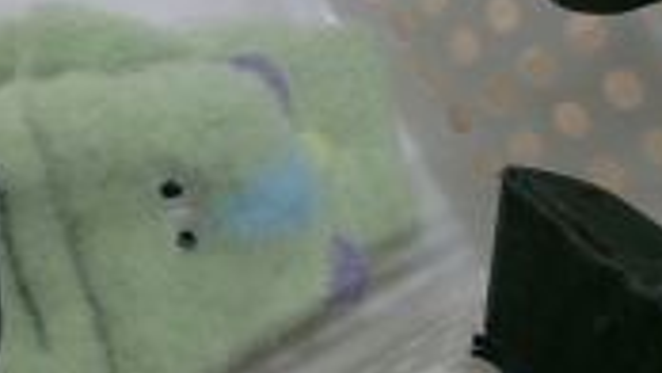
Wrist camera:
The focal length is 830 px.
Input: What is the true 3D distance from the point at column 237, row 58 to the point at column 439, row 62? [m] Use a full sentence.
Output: Taking depth into account, the point at column 237, row 58 and the point at column 439, row 62 are 0.068 metres apart.
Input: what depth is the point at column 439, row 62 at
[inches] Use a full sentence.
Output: Seen from the camera, the point at column 439, row 62 lies at a depth of 9.1 inches.
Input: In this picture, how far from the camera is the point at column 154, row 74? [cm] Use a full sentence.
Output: The point at column 154, row 74 is at a depth of 15.8 centimetres.
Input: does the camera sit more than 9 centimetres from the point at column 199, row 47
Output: Yes
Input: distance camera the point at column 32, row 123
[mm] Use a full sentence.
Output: The camera is separated from the point at column 32, row 123 by 139 millimetres.
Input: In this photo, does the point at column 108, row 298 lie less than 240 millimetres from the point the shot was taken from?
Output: Yes
